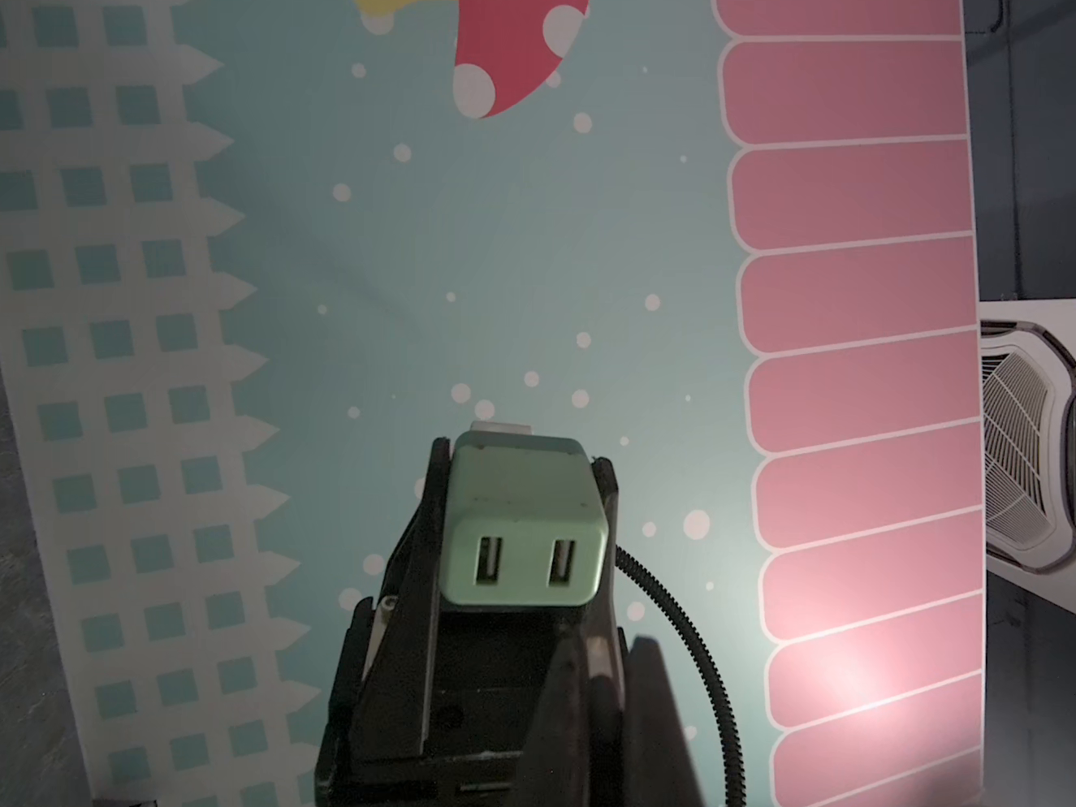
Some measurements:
For my lab report, what is the width of the mint-green cube wall adapter? A rough figure will do. -> The mint-green cube wall adapter has a width of 4 cm.
Work out how far the mint-green cube wall adapter is from the camera's viewpoint. A rough figure will do. -> In this image, the depth of the mint-green cube wall adapter is roughly 15 cm.
